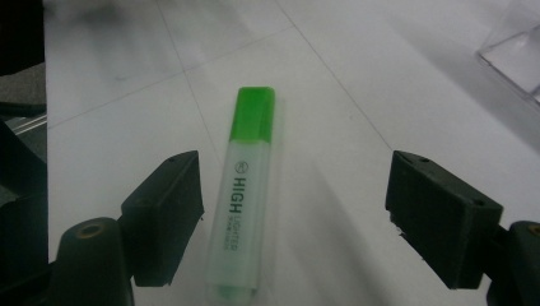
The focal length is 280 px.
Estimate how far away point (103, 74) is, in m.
0.215
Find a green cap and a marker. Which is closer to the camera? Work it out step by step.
Green cap: at (254, 112), depth ≈ 16.2 cm
Marker: at (233, 268), depth ≈ 12.3 cm
Comparison: 12.3 < 16.2
Answer: marker
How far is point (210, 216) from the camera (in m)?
0.152
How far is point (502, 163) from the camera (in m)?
0.144
